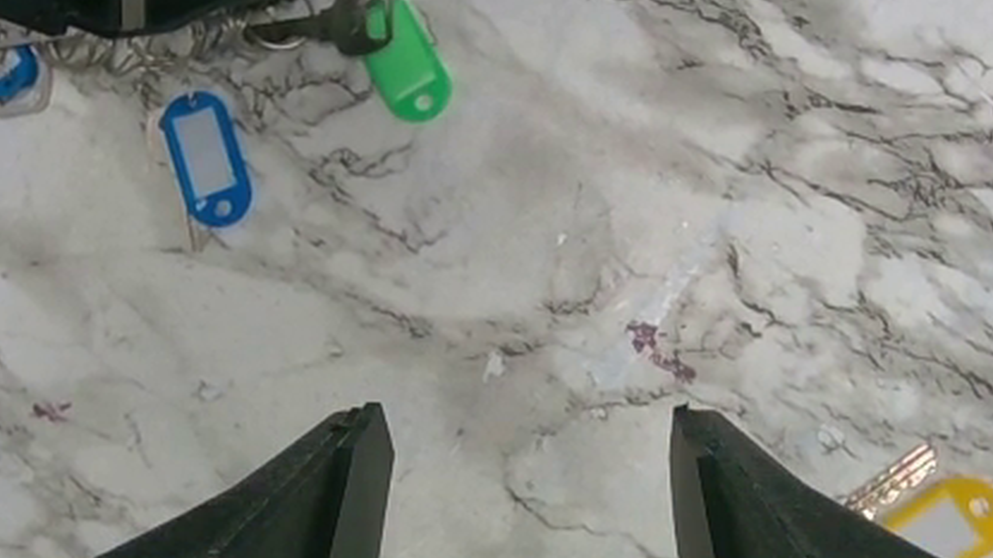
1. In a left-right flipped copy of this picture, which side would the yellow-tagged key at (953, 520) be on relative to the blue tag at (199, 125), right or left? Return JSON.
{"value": "left"}
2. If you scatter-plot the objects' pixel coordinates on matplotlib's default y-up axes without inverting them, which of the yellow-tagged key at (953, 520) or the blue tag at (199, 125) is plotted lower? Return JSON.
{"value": "the blue tag"}
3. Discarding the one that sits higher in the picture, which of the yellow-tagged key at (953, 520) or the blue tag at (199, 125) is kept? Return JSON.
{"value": "the yellow-tagged key"}
